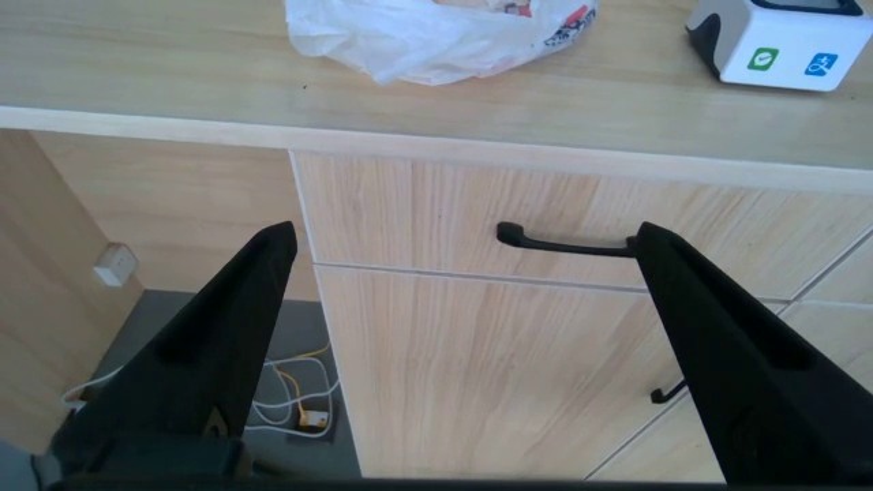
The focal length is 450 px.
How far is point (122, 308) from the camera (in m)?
1.203
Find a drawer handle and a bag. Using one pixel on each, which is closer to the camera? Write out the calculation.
Drawer handle: pixel (510, 231), depth ≈ 34.9 cm
Bag: pixel (423, 41), depth ≈ 27.8 cm
Comparison: 27.8 < 34.9
Closer: bag
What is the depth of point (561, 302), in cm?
42.1
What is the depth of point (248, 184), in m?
0.976
